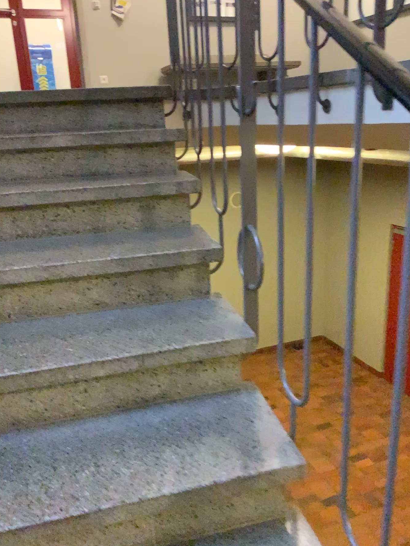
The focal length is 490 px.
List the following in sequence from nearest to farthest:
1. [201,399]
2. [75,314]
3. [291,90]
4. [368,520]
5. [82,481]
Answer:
[368,520], [82,481], [201,399], [75,314], [291,90]

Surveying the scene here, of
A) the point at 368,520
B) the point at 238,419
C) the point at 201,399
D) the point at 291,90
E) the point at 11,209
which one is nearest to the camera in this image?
the point at 368,520

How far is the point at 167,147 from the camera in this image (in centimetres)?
199

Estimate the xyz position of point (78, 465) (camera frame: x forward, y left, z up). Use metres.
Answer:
(1.05, 0.27, -0.42)

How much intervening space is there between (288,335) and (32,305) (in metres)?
0.77

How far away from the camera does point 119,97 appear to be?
85.2 inches

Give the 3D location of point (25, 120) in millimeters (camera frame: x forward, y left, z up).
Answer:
(2035, 752, 640)

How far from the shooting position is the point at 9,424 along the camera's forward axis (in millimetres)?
1201

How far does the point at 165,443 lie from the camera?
1117 millimetres

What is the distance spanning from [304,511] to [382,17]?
1.39m

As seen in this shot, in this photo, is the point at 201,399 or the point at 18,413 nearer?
the point at 18,413

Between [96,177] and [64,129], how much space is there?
0.29 meters

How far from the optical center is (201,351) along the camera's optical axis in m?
1.24

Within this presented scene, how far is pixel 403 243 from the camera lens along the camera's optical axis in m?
0.66

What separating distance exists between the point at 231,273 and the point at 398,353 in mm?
864

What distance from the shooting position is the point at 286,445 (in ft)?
3.60

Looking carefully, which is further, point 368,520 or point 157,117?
point 157,117

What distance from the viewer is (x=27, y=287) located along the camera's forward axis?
56.1 inches

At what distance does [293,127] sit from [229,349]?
3.80ft

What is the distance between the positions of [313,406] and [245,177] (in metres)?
0.58

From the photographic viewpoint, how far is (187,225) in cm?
173

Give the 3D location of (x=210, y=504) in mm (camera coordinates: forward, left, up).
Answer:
(1075, -13, -510)
